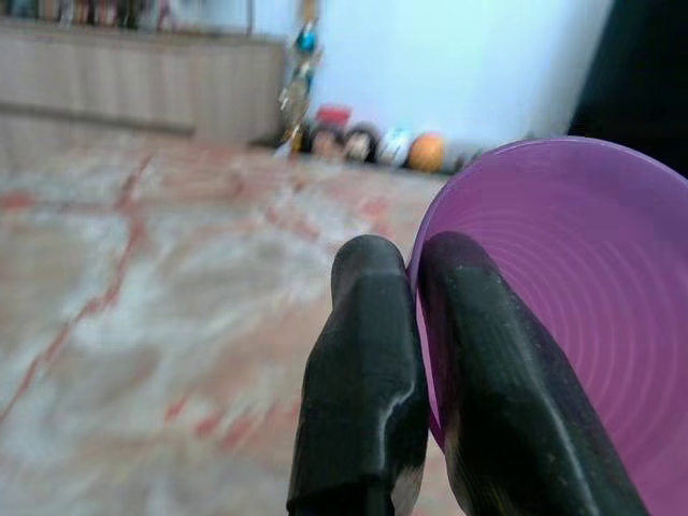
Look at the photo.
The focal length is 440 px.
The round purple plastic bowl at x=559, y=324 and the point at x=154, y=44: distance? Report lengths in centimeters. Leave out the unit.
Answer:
94.0
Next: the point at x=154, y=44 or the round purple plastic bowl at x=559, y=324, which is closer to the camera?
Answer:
round purple plastic bowl at x=559, y=324
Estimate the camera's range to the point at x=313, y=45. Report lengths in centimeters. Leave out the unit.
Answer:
130.7
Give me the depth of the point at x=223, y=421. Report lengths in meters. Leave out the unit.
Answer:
0.259
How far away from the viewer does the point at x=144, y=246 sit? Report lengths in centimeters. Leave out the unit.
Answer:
42.9
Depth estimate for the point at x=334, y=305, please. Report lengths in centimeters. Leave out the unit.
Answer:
7.8
